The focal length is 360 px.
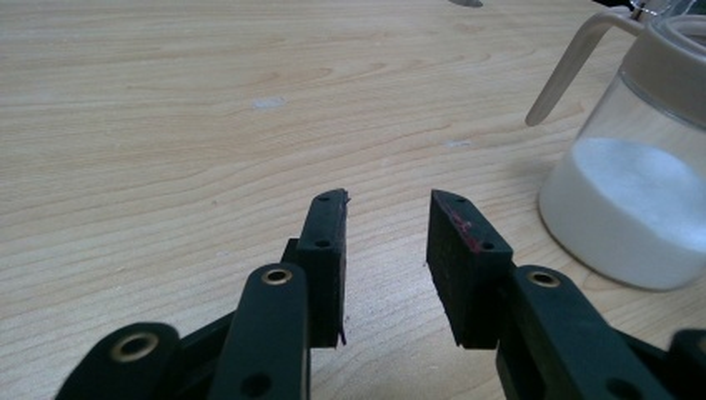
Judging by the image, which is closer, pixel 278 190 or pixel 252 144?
pixel 278 190

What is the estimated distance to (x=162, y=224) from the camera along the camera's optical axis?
0.159 m

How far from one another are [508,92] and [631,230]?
0.176 meters

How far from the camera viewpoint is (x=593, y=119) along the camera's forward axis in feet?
0.544

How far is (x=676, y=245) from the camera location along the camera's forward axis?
144 mm

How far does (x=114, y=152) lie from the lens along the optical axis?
188 millimetres

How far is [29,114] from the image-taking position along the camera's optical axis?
201 mm

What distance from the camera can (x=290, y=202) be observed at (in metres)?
0.177

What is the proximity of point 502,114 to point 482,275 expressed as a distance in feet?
0.741

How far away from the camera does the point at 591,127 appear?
16.5 cm

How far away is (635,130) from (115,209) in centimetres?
22.2

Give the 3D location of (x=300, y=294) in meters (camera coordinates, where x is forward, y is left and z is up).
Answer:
(0.066, 0.010, -0.017)

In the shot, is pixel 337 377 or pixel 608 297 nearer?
pixel 337 377

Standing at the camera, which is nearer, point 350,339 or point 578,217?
point 350,339

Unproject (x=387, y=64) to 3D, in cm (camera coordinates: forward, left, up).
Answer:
(30.3, -2.8, 11.4)

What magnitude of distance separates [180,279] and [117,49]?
0.218 metres

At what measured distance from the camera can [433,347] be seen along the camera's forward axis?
134mm
